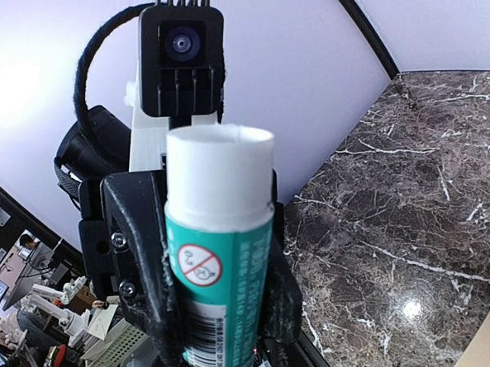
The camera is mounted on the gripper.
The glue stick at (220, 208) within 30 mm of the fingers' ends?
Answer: no
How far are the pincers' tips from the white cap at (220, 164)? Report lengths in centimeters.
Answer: 7.2 cm
